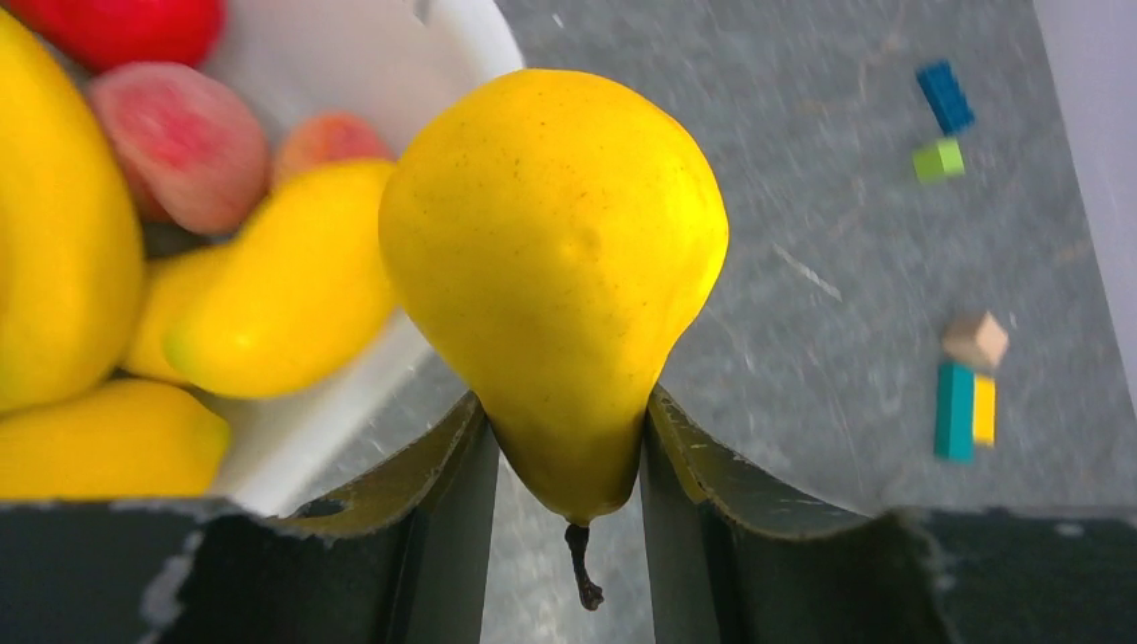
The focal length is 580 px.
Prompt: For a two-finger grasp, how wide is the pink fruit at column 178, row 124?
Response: I'd say 58 mm.

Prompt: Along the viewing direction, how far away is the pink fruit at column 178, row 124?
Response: Roughly 234 mm.

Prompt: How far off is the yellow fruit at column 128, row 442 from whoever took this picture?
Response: 223 mm, roughly.

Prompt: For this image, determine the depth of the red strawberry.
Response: Maybe 235 mm.

